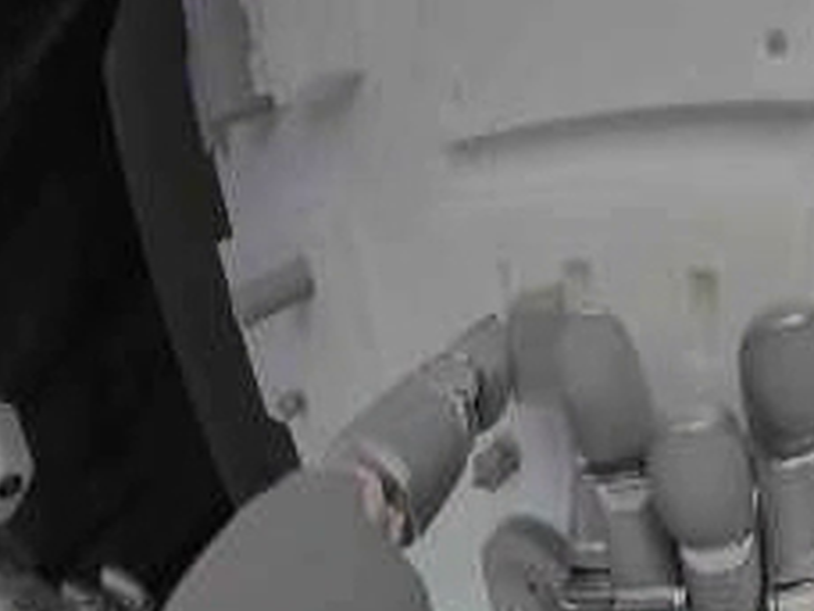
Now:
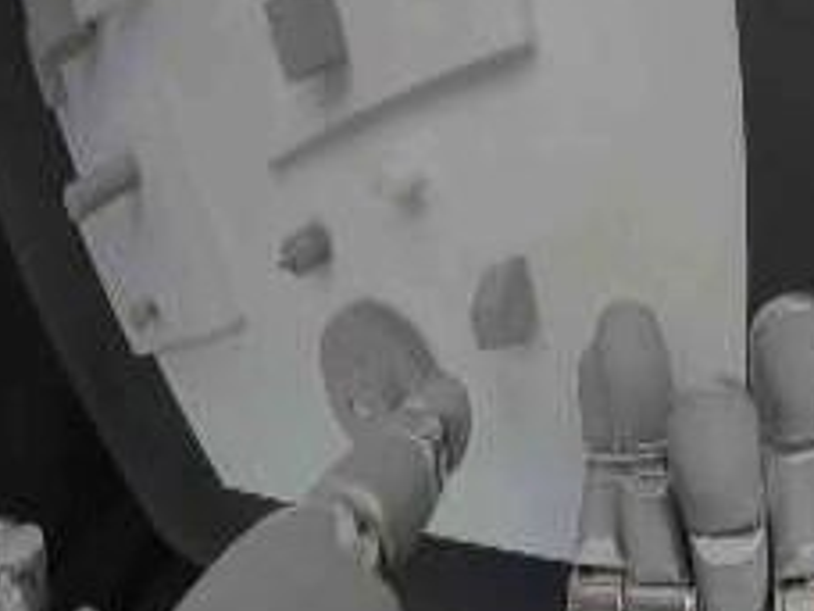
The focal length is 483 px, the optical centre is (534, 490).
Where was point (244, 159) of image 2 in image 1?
[442, 342]
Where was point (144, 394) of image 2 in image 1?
[262, 432]
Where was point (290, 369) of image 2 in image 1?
[445, 524]
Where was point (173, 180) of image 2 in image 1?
[352, 316]
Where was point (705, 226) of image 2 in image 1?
out of view
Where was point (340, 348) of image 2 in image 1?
[515, 558]
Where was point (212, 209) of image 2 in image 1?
[391, 357]
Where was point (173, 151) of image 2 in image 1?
[356, 287]
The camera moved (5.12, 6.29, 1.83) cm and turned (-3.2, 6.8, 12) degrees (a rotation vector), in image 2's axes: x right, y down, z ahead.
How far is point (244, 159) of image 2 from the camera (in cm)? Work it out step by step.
In image 1: (442, 342)
Lens distortion: too large to triangulate
Depth by eye: about 16.1 cm
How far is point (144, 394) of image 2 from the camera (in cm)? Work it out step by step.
In image 1: (262, 432)
Lens distortion: too large to triangulate
Depth by eye: about 35.3 cm
